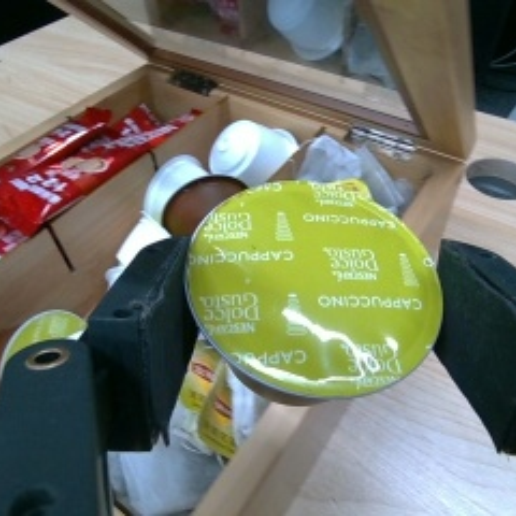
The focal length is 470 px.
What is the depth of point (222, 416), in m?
0.17
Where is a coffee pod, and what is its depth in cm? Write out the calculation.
Position in the image: (252, 147)
Edges: (217, 140), (282, 164)
Apparent size = √((282 − 217)² + (164 − 140)²) = 69 px
Actual size ≈ 3.8 cm
Distance from the camera = focal length × actual size ÷ apparent size = 470 × 3.8 ÷ 69 = 25.9 cm
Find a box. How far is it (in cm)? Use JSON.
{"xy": [291, 93], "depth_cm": 26.6}
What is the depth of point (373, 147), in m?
0.26
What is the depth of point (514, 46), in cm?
179.6
